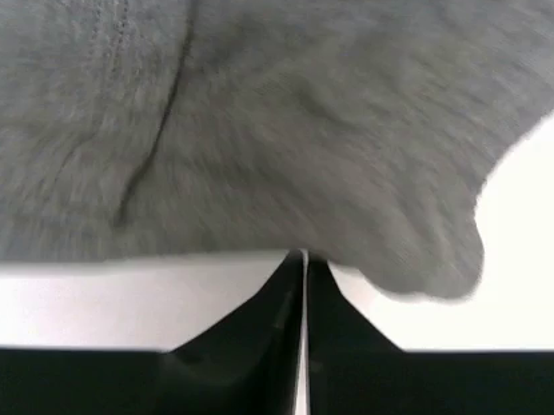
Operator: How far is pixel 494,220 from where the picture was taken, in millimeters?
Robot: I'd estimate 182 mm.
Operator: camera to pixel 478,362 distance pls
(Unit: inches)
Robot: Roughly 1.3 in from the viewpoint.
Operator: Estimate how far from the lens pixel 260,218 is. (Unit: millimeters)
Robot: Roughly 140 mm from the viewpoint.
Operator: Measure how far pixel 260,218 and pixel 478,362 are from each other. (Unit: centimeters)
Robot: Just about 11.0 cm.
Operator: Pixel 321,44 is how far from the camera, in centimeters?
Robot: 12.5 cm.
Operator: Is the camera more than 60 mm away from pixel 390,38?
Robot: Yes
